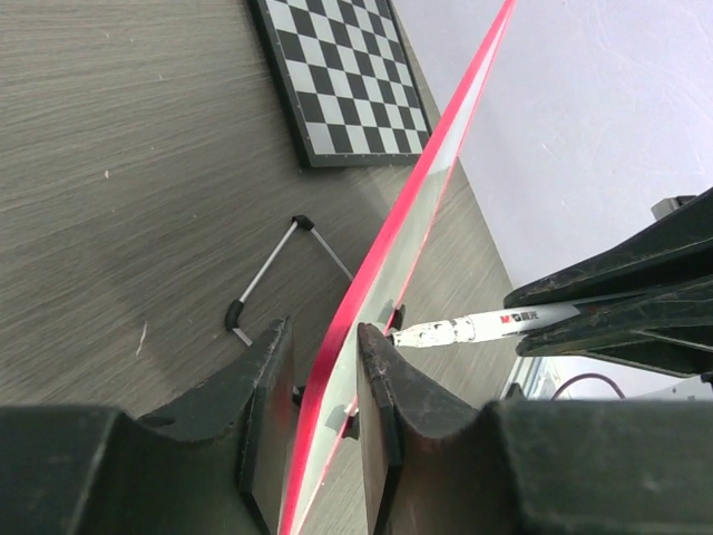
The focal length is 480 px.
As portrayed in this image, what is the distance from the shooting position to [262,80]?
1.649 ft

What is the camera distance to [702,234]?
16.0cm

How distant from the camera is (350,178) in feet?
1.923

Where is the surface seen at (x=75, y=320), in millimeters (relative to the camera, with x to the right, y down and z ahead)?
(-183, 34, 302)

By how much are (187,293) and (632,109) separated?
2.305ft

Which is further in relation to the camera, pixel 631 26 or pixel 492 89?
pixel 492 89

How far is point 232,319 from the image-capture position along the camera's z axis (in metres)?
0.396

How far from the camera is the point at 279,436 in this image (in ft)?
0.376

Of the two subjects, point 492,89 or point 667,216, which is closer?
point 667,216

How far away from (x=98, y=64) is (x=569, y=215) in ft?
2.435

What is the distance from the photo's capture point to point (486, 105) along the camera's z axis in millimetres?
825

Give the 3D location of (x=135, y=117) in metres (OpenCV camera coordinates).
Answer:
(-0.176, -0.119, 0.373)

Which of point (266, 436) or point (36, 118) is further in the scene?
point (36, 118)

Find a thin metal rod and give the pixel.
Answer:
[267,263]

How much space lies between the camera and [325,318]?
1.616 ft

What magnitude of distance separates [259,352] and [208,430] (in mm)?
47

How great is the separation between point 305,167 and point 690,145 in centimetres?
58.2

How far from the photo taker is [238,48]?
0.488 m
